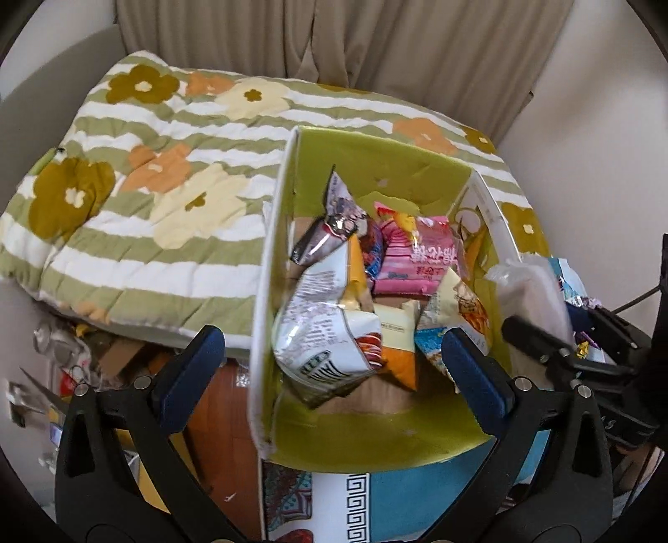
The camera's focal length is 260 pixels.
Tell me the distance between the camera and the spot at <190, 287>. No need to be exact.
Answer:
456 mm
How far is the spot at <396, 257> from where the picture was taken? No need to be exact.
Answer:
302 mm
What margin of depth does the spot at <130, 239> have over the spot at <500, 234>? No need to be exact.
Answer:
197 mm
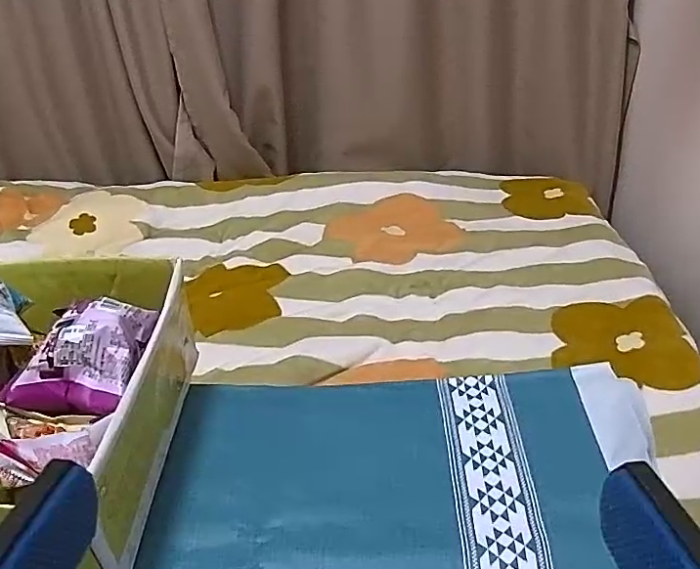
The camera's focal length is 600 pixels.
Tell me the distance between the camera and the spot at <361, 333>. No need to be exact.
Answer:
966 mm
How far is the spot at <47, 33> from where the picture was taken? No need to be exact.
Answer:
1350 mm
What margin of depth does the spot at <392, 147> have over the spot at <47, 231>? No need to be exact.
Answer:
303 mm
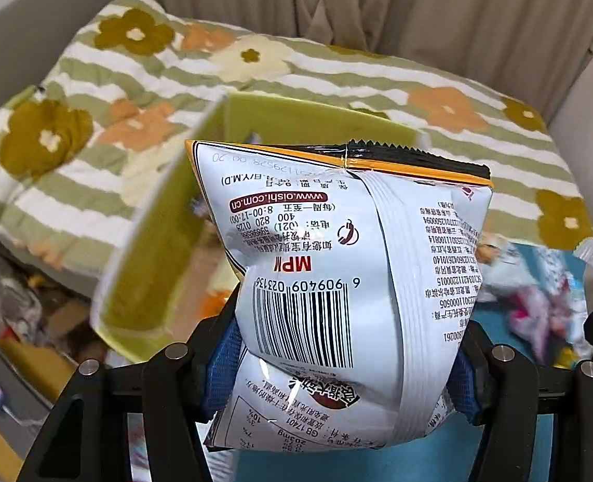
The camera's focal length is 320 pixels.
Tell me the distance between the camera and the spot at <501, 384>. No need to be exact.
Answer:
61 mm
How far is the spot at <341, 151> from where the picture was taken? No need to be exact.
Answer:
103 mm
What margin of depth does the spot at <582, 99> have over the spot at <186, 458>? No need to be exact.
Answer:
799 mm
